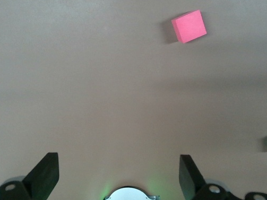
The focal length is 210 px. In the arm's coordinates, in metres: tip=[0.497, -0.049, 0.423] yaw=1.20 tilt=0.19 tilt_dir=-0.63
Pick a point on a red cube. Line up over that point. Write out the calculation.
Red cube: pixel (190, 26)
Where the gripper would land: (135, 69)
Gap right in the image ≈ 0.132 m
Gap up in the image ≈ 0.113 m
Image right, in the arm's axes = (cos(yaw), sin(yaw)) = (cos(1.20), sin(1.20)) = (0.362, 0.932)
Image up, in the arm's axes = (-sin(yaw), cos(yaw)) = (-0.932, 0.362)
Move = gap right × image right + gap up × image up = 0.132 × (0.362, 0.932) + 0.113 × (-0.932, 0.362) = (-0.058, 0.164) m
Goal = tip + move = (0.497, -0.049) + (-0.058, 0.164) = (0.439, 0.115) m
Length of the move = √((-0.058)² + 0.164²) = 0.174 m
Lined up before the move (within 0.02 m)? 0.174 ≥ 0.02, so no
